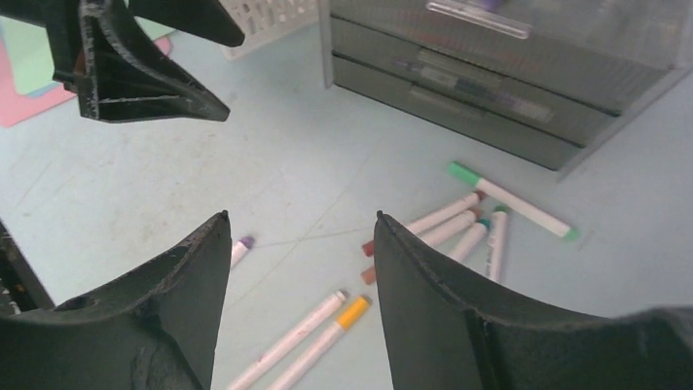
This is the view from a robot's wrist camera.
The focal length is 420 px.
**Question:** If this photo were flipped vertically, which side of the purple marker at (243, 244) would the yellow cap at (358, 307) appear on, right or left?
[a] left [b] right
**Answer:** b

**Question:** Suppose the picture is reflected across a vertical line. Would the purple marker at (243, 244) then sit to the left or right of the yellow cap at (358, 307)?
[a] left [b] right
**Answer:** b

